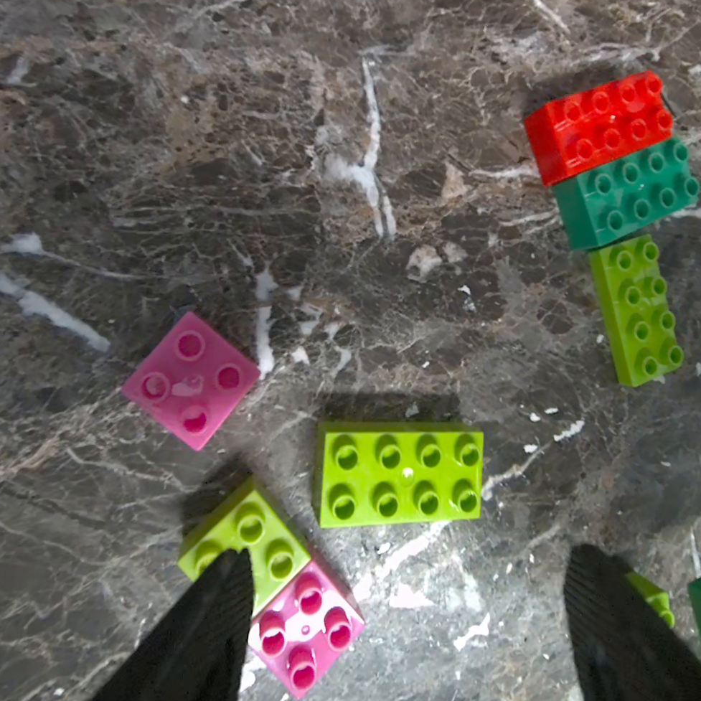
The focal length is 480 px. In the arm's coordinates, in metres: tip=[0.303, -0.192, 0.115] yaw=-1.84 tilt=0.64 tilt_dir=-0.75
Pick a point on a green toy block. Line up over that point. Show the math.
Green toy block: pixel (396, 472)
Going straight down, the gripper lands at: (326, 464)
Gap right in the image ~ 0.026 m
Gap up in the image ~ -0.005 m
Image right, in the arm's axes = (cos(yaw), sin(yaw)) = (cos(-1.84), sin(-1.84)) = (-0.266, -0.964)
Image up, in the arm's axes = (-sin(yaw), cos(yaw)) = (0.964, -0.266)
Move = gap right * image right + gap up * image up = 0.026 * (-0.266, -0.964) + (-0.005) * (0.964, -0.266) = (-0.012, -0.024) m
Target = tip + move = (0.303, -0.192) + (-0.012, -0.024) = (0.291, -0.216) m
Distance to move = sqrt((-0.012)**2 + (-0.024)**2) = 0.027 m
Lined up to begin with (within 0.02 m)? 0.027 >= 0.02, so no
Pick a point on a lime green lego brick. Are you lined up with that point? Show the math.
Lime green lego brick: pixel (243, 523)
Going straight down, the gripper lands at: (326, 464)
Gap right in the image ~ -0.028 m
Gap up in the image ~ -0.016 m
Image right, in the arm's axes = (cos(yaw), sin(yaw)) = (cos(-1.84), sin(-1.84)) = (-0.266, -0.964)
Image up, in the arm's axes = (-sin(yaw), cos(yaw)) = (0.964, -0.266)
Move = gap right * image right + gap up * image up = -0.028 * (-0.266, -0.964) + (-0.016) * (0.964, -0.266) = (-0.008, 0.031) m
Target = tip + move = (0.303, -0.192) + (-0.008, 0.031) = (0.295, -0.161) m
Distance to move = sqrt((-0.008)**2 + 0.031**2) = 0.032 m
Lined up (within 0.02 m)? 0.032 >= 0.02, so no
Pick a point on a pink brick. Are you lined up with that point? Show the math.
Pink brick: pixel (195, 376)
Going straight down, the gripper lands at: (326, 464)
Gap right in the image ~ -0.044 m
Gap up in the image ~ 0.030 m
Image right, in the arm's axes = (cos(yaw), sin(yaw)) = (cos(-1.84), sin(-1.84)) = (-0.266, -0.964)
Image up, in the arm's axes = (-sin(yaw), cos(yaw)) = (0.964, -0.266)
Move = gap right * image right + gap up * image up = -0.044 * (-0.266, -0.964) + 0.030 * (0.964, -0.266) = (0.041, 0.034) m
Target = tip + move = (0.303, -0.192) + (0.041, 0.034) = (0.344, -0.158) m
Distance to move = sqrt(0.041**2 + 0.034**2) = 0.053 m
Lined up (within 0.02 m)? 0.053 >= 0.02, so no
